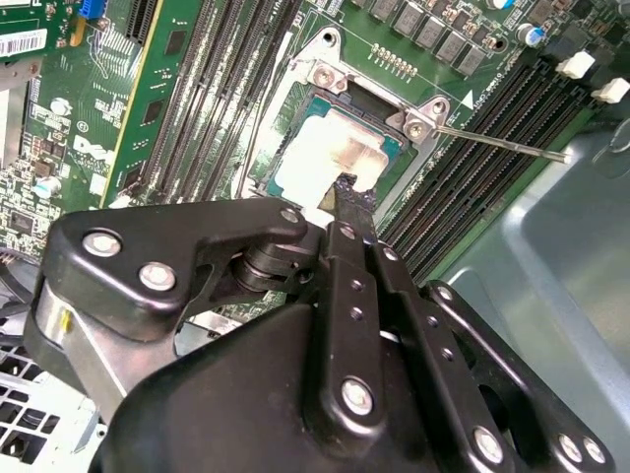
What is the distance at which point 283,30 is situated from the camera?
15.5 cm

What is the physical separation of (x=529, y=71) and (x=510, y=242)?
78 mm

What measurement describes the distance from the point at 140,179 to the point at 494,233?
0.18 metres

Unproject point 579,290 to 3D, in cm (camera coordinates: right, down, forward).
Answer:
(10.2, 2.1, 14.9)

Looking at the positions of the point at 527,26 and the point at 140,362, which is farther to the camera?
the point at 527,26

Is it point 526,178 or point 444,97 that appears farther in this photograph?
point 526,178

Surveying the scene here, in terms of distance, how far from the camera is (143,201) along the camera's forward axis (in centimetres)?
19.4

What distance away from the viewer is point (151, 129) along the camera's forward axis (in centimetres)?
16.7

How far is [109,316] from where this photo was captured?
67 millimetres

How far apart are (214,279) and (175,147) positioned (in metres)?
0.10

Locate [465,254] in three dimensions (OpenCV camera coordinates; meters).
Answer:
(0.083, 0.011, 0.213)

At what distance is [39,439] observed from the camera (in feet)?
0.73

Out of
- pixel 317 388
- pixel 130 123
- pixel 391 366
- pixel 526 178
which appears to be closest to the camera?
pixel 317 388

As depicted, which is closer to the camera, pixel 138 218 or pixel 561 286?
pixel 138 218

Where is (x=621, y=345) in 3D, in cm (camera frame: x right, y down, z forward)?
(10.1, 3.6, 12.7)

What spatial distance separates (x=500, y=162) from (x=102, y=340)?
0.18 m

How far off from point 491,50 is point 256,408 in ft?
0.54

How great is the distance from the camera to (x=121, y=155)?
157mm

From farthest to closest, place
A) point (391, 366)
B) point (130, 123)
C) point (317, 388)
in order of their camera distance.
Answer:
1. point (130, 123)
2. point (391, 366)
3. point (317, 388)

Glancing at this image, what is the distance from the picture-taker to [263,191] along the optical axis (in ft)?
0.63

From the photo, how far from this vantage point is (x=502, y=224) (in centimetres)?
19.9

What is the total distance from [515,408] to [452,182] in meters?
0.12

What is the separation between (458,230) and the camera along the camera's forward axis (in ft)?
0.67
